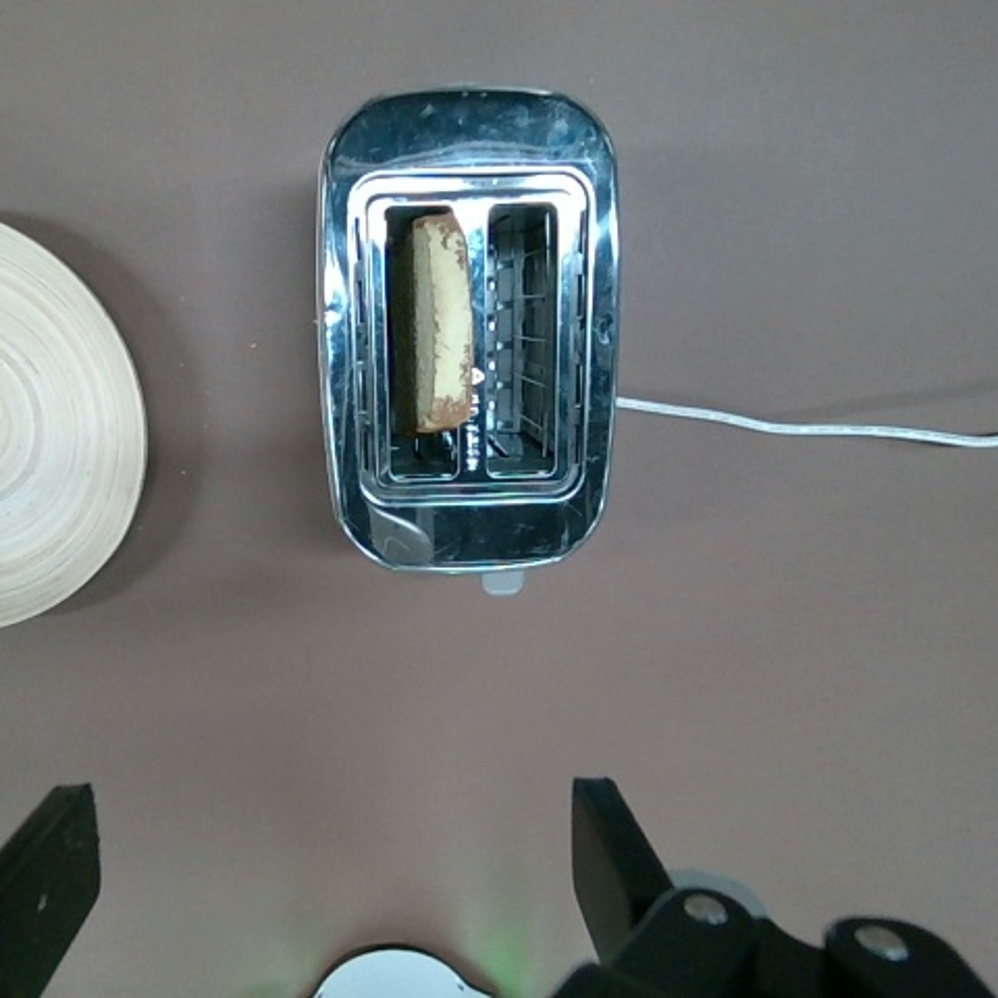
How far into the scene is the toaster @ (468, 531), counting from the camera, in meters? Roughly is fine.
Relative to the camera, the toaster @ (468, 531) sits at a depth of 0.44 m.
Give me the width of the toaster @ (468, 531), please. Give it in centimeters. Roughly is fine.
The toaster @ (468, 531) is approximately 15 cm in width.
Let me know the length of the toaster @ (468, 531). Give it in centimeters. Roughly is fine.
The overall length of the toaster @ (468, 531) works out to 24 cm.
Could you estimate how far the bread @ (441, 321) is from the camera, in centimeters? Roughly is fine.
Relative to the camera, the bread @ (441, 321) sits at a depth of 37 cm.
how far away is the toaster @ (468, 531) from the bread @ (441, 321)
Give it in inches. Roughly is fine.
The bread @ (441, 321) and the toaster @ (468, 531) are 5 in apart.
